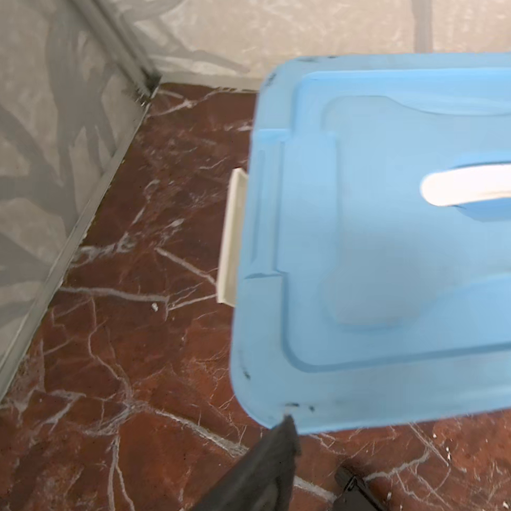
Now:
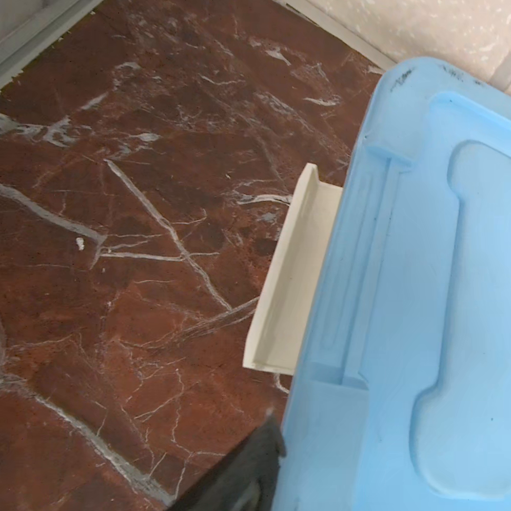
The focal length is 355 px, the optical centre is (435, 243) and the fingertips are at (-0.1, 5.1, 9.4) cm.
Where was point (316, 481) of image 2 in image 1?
[253, 332]
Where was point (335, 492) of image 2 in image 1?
[268, 336]
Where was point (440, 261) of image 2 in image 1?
[328, 185]
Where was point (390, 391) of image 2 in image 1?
[303, 274]
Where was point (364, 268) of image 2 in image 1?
[267, 208]
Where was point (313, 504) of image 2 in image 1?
[251, 345]
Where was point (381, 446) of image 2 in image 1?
[303, 308]
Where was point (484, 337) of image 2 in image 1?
[376, 222]
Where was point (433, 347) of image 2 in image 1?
[331, 239]
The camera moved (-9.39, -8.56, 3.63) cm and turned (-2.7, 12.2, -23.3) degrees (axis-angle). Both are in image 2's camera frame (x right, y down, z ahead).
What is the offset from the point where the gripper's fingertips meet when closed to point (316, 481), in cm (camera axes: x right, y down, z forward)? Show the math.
In image 1: (253, 332)
Lens distortion: small
Without the rotation = (253, 332) rotated by (2.7, -12.2, 23.3) degrees = (126, 220)
Parallax in y = 220 - 481 = -261 px
Pixels from centre = 220 - 243 = -23 px
Depth = (focal length * move down - pixels from centre * move ahead) / parallax = (355 * (-8.56) - (-23) * 3.63) / (-261) = (-3038.8 - (-83.49)) / (-261) = -2955.31 / (-261) = 11.3 cm
Right of the camera ≈ -3.8 cm
Down from the camera ≈ 7.1 cm
From the fingertips = (right, down, depth) - fingertips = (-3.8, 7.1, 11.3) - (-0.1, 5.1, 9.4) = (-3.7, 2.0, 1.9) cm
Between the fingers? no
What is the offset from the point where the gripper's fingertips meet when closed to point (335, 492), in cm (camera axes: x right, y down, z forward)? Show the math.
In image 1: (268, 336)
Lens distortion: small
Without the rotation = (268, 336) rotated by (2.7, -12.2, 23.3) degrees = (143, 231)
Parallax in y = 231 - 492 = -261 px
Pixels from centre = 231 - 243 = -12 px
Depth = (focal length * move down - pixels from centre * move ahead) / parallax = (355 * (-8.56) - (-12) * 3.63) / (-261) = (-3038.8 - (-43.56)) / (-261) = -2995.24 / (-261) = 11.5 cm
Right of the camera ≈ -3.2 cm
Down from the camera ≈ 7.5 cm
From the fingertips = (right, down, depth) - fingertips = (-3.2, 7.5, 11.5) - (-0.1, 5.1, 9.4) = (-3.1, 2.4, 2.1) cm
Between the fingers? no
